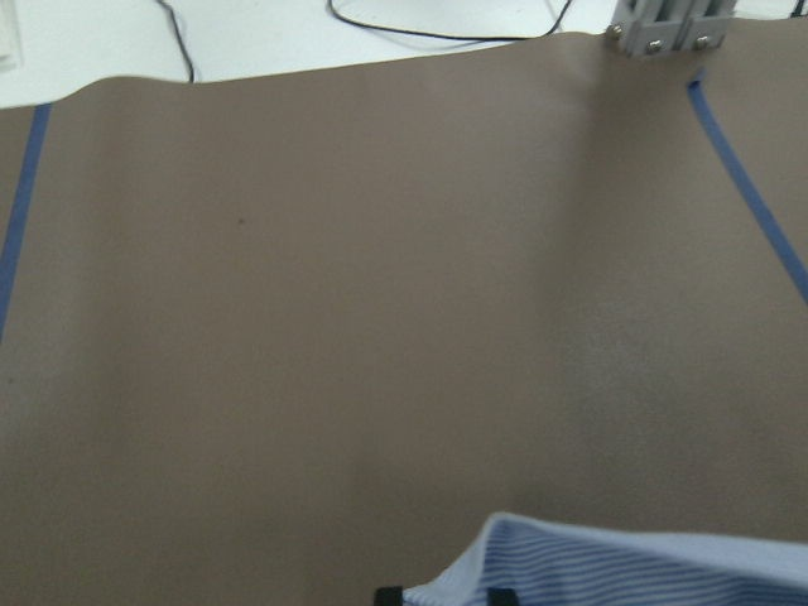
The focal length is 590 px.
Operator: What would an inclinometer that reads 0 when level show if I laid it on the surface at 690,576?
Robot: 38°.
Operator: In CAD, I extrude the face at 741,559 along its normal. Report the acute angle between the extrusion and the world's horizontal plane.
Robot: 38°.
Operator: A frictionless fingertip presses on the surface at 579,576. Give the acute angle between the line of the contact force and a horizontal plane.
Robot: 60°.
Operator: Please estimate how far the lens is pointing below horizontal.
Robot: 59°.
